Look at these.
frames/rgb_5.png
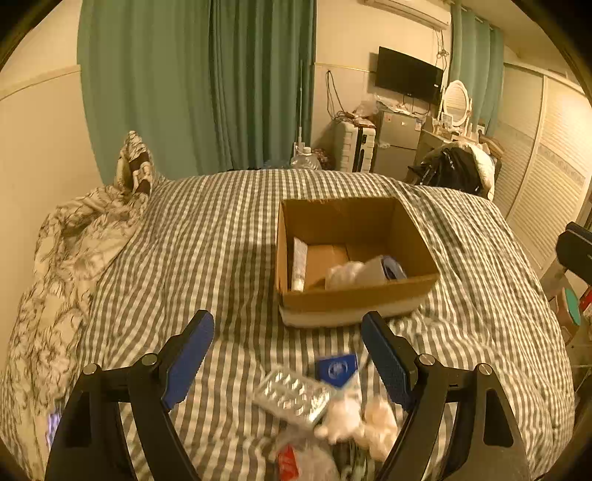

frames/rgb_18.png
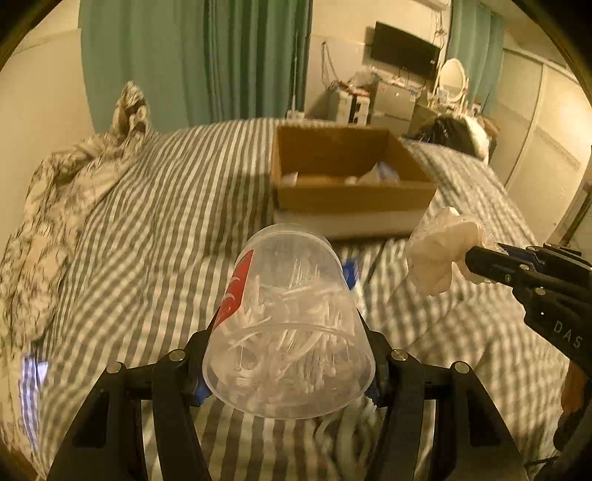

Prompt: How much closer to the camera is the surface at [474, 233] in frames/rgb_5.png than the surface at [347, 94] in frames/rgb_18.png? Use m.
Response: 0.94 meters

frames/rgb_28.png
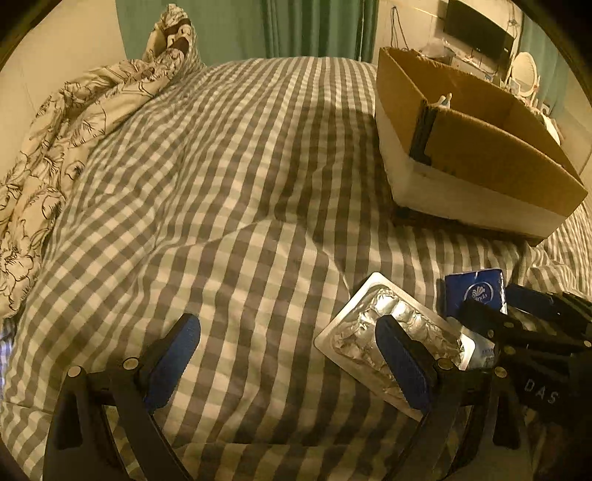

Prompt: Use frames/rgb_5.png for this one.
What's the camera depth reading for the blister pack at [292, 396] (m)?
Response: about 0.24 meters

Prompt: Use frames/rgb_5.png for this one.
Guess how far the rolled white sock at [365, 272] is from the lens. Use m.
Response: about 0.30 meters

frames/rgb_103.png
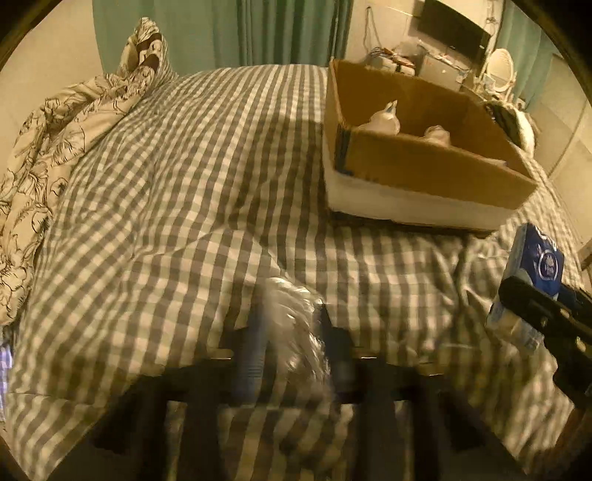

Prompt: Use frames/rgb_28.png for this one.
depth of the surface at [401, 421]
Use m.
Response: about 0.09 meters

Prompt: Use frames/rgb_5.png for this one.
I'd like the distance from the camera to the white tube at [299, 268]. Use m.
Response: about 0.37 meters

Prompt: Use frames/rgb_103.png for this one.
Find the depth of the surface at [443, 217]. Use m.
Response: about 0.18 meters

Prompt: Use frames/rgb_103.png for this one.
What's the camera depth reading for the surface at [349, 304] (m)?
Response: about 0.17 meters

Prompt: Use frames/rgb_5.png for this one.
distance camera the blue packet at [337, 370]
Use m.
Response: about 0.26 meters

